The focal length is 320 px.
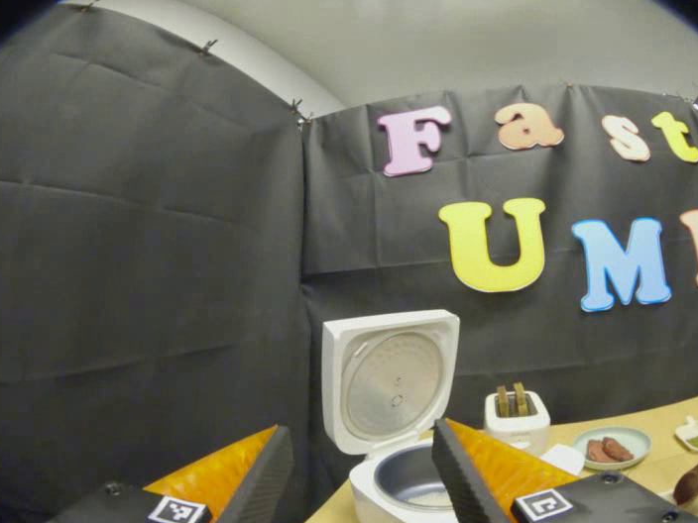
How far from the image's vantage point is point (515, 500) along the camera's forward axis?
0.192ft

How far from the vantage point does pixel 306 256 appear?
1.217 m

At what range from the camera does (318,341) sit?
1.127m

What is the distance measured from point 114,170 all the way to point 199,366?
611 millimetres

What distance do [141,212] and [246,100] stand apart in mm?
730

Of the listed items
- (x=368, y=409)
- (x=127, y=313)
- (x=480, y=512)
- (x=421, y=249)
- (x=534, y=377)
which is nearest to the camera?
(x=480, y=512)

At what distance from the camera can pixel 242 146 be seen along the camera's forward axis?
1023 millimetres

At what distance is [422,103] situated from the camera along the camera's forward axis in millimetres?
1175

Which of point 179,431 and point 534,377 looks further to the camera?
point 534,377

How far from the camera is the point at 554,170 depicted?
2.871 feet

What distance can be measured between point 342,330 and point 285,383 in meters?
0.708

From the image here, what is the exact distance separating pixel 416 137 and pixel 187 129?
83.3 cm

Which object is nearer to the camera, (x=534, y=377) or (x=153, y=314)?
(x=153, y=314)

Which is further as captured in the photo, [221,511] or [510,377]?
[510,377]

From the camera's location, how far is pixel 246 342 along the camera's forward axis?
2.936 feet

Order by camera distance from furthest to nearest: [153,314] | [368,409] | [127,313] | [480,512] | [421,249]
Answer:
[421,249] > [153,314] > [127,313] > [368,409] > [480,512]

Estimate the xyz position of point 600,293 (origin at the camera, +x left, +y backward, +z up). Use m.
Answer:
(-0.767, -0.741, -0.090)

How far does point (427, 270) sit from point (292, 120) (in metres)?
1.009

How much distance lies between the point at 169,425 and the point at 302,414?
0.541m

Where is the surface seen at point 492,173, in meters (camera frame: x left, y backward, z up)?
(-0.491, -0.982, 0.355)

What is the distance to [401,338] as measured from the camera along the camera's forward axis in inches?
18.68

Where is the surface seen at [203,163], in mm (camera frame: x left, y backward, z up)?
(440, -857, 348)

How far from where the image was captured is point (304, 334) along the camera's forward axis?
114.5cm
